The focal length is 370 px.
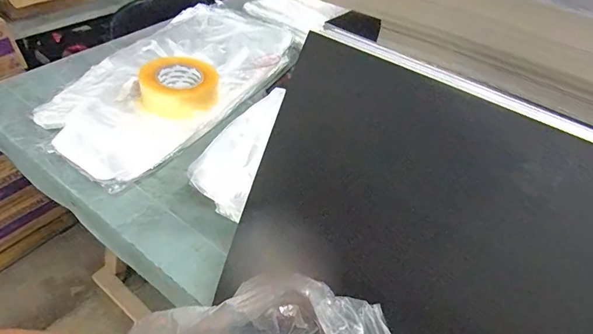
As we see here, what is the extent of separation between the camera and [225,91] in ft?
2.329

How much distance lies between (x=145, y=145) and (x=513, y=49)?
1.740ft

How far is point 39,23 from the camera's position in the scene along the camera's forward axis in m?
1.203

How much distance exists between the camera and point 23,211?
1285 millimetres

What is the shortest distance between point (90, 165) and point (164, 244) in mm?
172

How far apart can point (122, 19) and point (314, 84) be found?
1307 mm

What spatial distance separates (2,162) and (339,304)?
133.1 cm

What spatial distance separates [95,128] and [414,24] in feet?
1.679

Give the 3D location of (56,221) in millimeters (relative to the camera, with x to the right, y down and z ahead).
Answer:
(-912, 208, 1420)

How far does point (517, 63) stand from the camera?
18.12 inches

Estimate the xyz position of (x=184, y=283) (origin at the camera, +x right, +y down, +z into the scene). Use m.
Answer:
(-0.140, 0.145, 0.465)

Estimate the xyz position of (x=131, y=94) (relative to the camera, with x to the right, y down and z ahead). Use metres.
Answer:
(-0.291, -0.127, 0.658)

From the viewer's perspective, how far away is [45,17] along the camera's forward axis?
1221mm

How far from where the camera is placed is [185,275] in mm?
468

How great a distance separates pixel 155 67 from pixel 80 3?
898 mm

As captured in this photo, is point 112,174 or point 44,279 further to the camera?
point 44,279

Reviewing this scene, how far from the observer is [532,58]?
447 millimetres

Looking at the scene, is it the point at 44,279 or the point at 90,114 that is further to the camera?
the point at 44,279

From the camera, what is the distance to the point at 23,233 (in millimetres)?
1332

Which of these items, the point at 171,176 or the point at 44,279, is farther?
the point at 44,279

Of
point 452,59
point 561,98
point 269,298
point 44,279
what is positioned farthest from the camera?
point 44,279

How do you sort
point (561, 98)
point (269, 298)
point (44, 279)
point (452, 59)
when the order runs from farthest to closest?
point (44, 279) → point (452, 59) → point (561, 98) → point (269, 298)

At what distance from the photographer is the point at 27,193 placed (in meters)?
1.252
